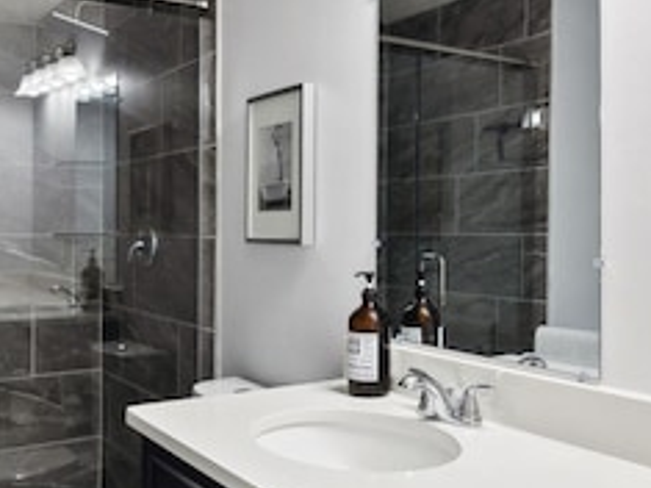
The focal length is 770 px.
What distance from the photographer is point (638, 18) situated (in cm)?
118

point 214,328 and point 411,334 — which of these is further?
point 214,328

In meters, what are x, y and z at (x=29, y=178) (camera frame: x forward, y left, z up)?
(2.69, 1.02, 0.22)

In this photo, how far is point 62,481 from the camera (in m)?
2.81

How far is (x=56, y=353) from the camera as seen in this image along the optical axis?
111 inches

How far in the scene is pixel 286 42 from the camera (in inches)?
80.6

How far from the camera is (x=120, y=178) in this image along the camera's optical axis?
274cm

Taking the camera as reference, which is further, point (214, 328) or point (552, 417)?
point (214, 328)

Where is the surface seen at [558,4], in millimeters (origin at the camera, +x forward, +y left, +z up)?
(1313, -389, 398)

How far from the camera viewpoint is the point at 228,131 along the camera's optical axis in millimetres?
2351

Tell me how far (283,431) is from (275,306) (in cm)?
68

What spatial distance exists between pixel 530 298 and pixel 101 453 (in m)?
2.05

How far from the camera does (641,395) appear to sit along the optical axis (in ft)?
3.75

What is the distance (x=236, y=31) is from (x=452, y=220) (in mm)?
1085

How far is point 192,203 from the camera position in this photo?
2.47m

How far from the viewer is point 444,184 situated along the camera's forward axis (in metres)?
1.56

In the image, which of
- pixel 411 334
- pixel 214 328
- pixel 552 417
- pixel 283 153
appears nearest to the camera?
pixel 552 417

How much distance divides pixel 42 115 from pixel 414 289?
5.42 ft

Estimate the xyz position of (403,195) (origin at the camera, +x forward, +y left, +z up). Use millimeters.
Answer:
(1661, -166, 100)

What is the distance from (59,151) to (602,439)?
2.14 metres

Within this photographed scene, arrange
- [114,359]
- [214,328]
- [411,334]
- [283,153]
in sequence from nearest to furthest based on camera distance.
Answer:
[411,334], [283,153], [214,328], [114,359]

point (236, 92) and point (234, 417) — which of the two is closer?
point (234, 417)

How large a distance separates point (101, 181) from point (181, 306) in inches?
22.8
